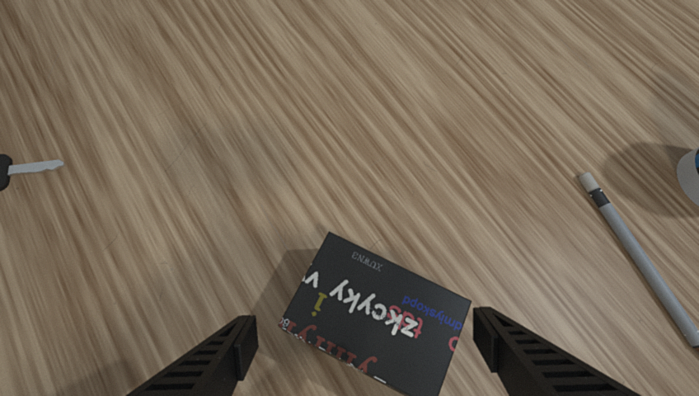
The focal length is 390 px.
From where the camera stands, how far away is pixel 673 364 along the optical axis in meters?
0.226

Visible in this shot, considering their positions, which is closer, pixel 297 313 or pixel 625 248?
pixel 297 313

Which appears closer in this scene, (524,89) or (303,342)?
(303,342)

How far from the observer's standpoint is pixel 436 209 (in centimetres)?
25.6

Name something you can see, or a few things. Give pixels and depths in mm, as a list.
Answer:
- box [377, 318]: 195 mm
- pen [642, 261]: 243 mm
- key [23, 168]: 249 mm

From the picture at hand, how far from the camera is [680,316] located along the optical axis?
0.755ft

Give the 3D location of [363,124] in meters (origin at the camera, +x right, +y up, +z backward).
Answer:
(0.010, 0.052, -0.279)

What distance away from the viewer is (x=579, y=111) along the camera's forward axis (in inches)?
11.57

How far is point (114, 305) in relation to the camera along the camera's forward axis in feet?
0.727

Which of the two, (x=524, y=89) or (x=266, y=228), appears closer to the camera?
(x=266, y=228)

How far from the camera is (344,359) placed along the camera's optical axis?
18.7 centimetres

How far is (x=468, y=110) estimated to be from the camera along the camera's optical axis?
0.948ft

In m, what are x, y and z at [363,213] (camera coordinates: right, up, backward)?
(0.009, -0.010, -0.252)

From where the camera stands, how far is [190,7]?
31.4 centimetres

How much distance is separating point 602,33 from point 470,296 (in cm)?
25.6

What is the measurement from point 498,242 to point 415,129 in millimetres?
95

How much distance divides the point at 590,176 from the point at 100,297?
312 millimetres

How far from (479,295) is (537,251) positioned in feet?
0.163
